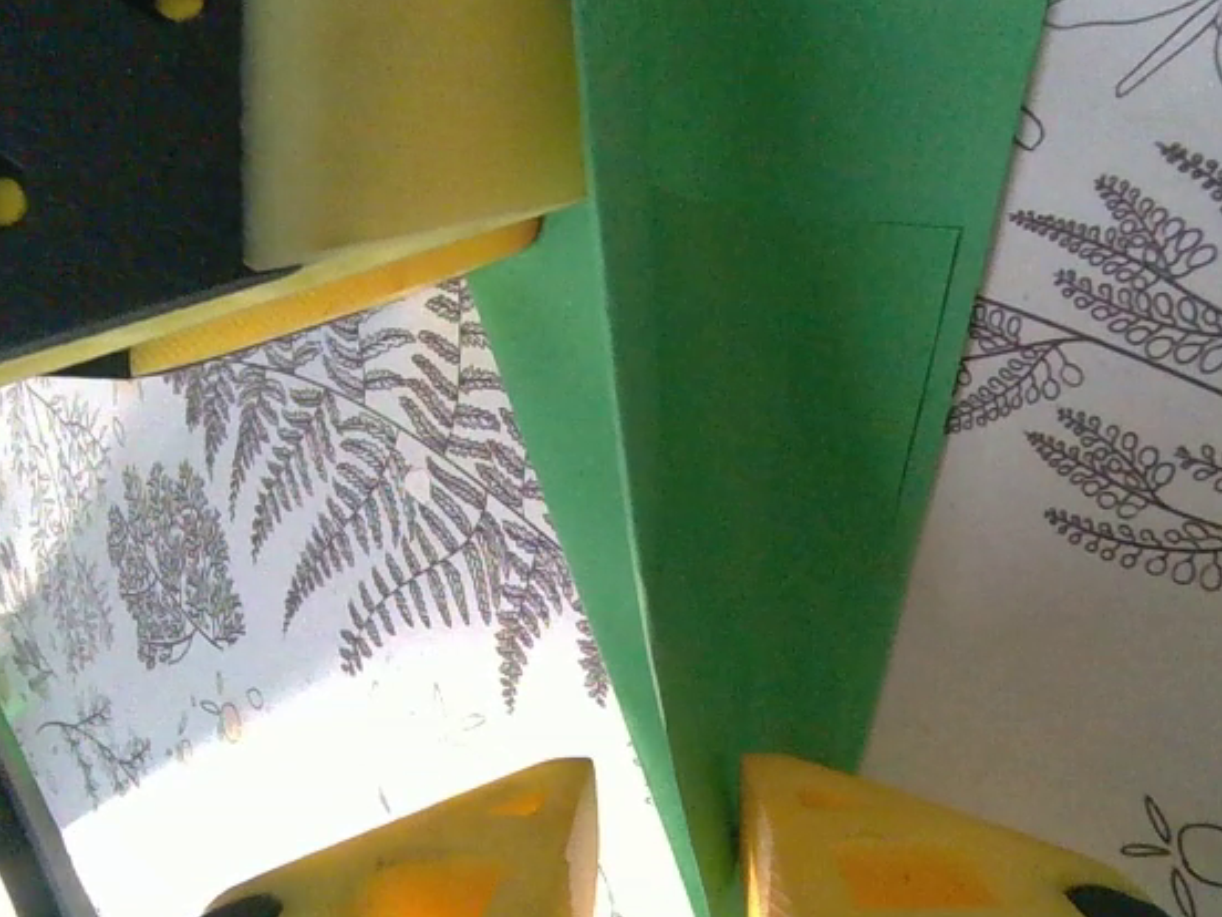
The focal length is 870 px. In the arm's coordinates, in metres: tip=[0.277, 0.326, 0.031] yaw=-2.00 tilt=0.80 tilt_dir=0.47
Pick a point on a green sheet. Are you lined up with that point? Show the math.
Green sheet: at (727, 342)
Where the gripper would land if lowered straight down: (668, 798)
Error right in the picture ~ 0.004 m
Error up in the picture ~ 0.050 m
Picture right, in the arm's axes = (cos(yaw), sin(yaw)) = (cos(-2.00), sin(-2.00)) = (-0.416, -0.909)
Picture up, in the arm's axes = (-sin(yaw), cos(yaw)) = (0.909, -0.416)
Move = error right * picture right + error up * picture up = 0.004 * (-0.416, -0.909) + 0.050 * (0.909, -0.416) = (0.044, -0.024) m
New position = tip + move = (0.277, 0.326) + (0.044, -0.024) = (0.321, 0.302) m
Length of the move = sqrt(0.044**2 + (-0.024)**2) = 0.050 m
Lined up (within 0.02 m)? 0.050 >= 0.02, so no
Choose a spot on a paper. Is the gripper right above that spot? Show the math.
Paper: at (1121, 674)
Where the gripper would land if lowered straight down: (668, 798)
Error right in the picture ~ 0.041 m
Error up in the picture ~ 0.016 m
Picture right, in the arm's axes = (cos(yaw), sin(yaw)) = (cos(-2.00), sin(-2.00)) = (-0.416, -0.909)
Picture up, in the arm's axes = (-sin(yaw), cos(yaw)) = (0.909, -0.416)
Move = error right * picture right + error up * picture up = 0.041 * (-0.416, -0.909) + 0.016 * (0.909, -0.416) = (-0.003, -0.044) m
New position = tip + move = (0.277, 0.326) + (-0.003, -0.044) = (0.274, 0.282) m
Length of the move = sqrt((-0.003)**2 + (-0.044)**2) = 0.044 m
Lined up (within 0.02 m)? 0.044 >= 0.02, so no
